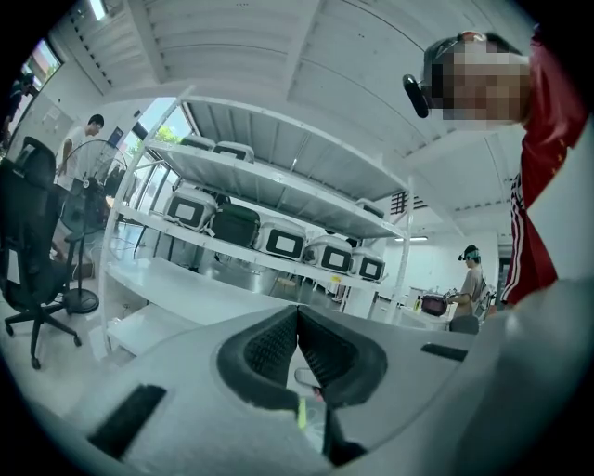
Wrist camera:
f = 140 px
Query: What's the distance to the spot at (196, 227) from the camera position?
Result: roughly 73.3 centimetres
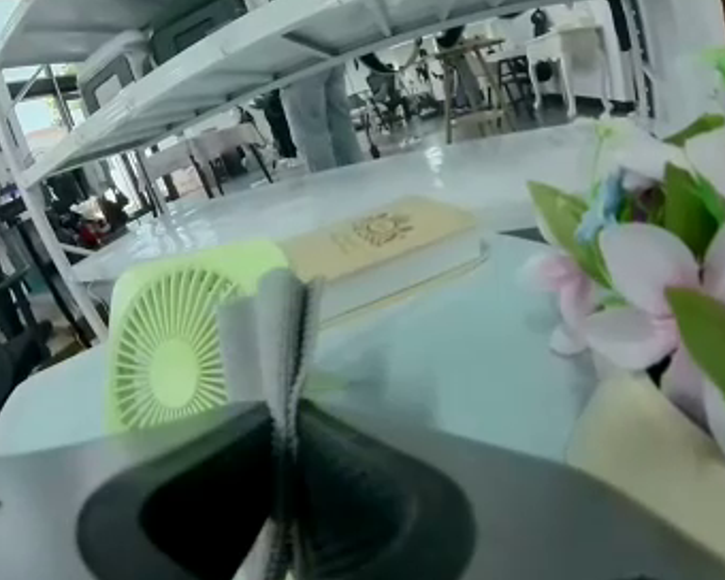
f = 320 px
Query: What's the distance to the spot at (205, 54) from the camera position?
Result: roughly 40.9 centimetres
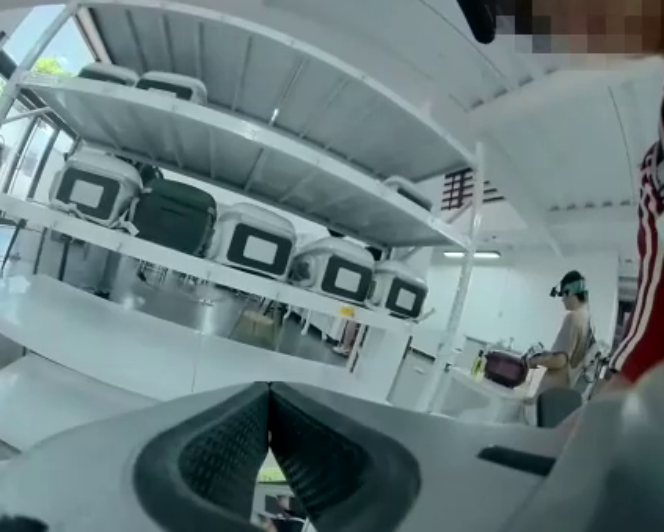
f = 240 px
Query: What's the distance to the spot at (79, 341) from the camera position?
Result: roughly 45.2 centimetres
